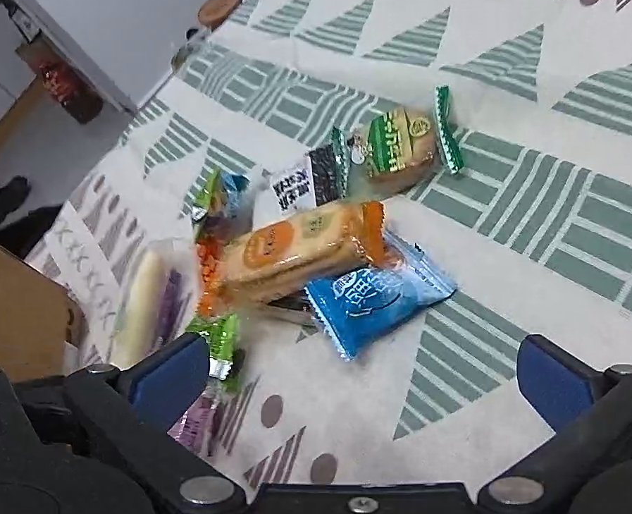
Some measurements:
Estimate the distance from the camera to the blue packet at (376,303). (Unit: centimeters) Just the number. 23.6
What's the distance to the surface at (37,25) from the camera position in centimeters? Just the number. 129.3
farther from camera: the surface at (436,228) or the surface at (213,5)? surface at (213,5)
What's the depth of the surface at (41,398) in this frame in centimeters? Just the number. 8.5
Taking depth into account, what's the distance between the surface at (213,5) and the blue packet at (376,303) in centimeters? Just the number. 129.1
Next, the distance between the surface at (459,453) and the surface at (41,398). (Unit: centimeters) Just the number. 16.4
Work out how far the surface at (459,453) is from the camera's viewpoint. (Unit: centimeters) Just the number. 19.8
